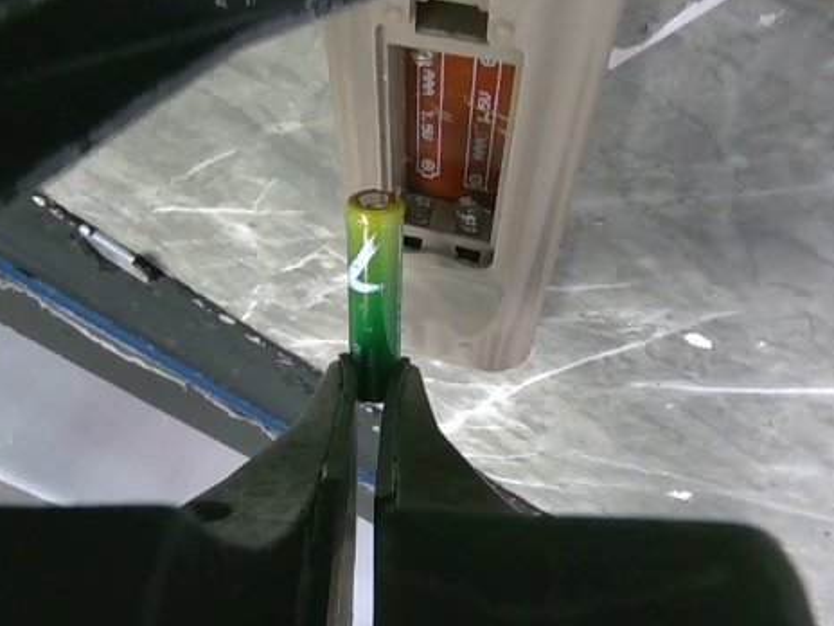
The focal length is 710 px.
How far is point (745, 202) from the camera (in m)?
0.147
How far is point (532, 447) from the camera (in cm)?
27.3
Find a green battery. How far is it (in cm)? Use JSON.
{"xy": [376, 276], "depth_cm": 12.8}
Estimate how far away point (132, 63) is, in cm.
8.0
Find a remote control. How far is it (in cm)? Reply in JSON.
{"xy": [568, 13], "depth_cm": 10.4}
